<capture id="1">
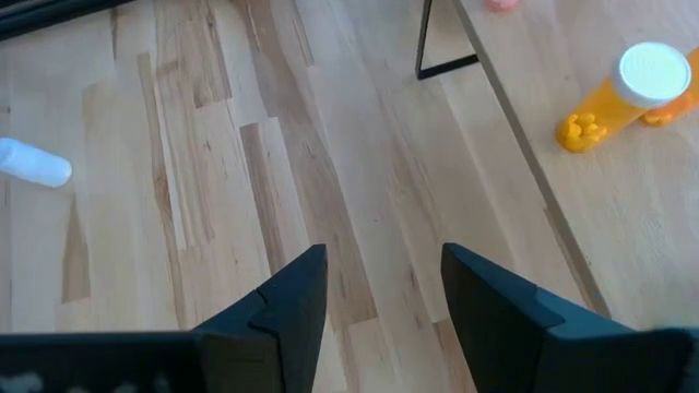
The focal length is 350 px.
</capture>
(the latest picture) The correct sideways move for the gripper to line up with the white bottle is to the left.
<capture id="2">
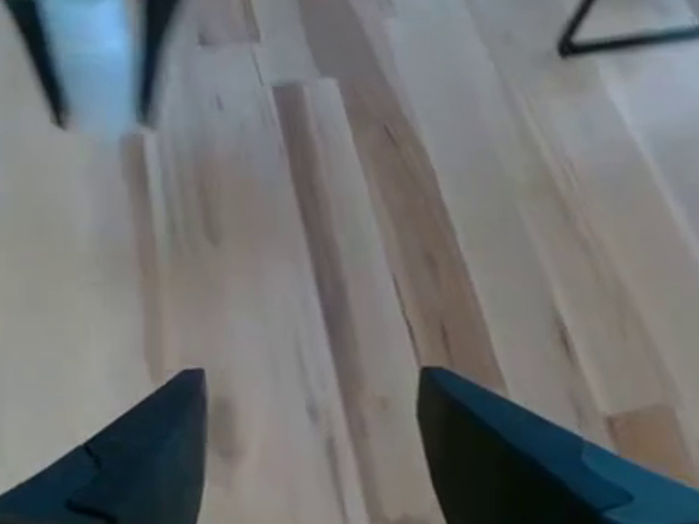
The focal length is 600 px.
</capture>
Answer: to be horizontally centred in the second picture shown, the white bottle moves right.
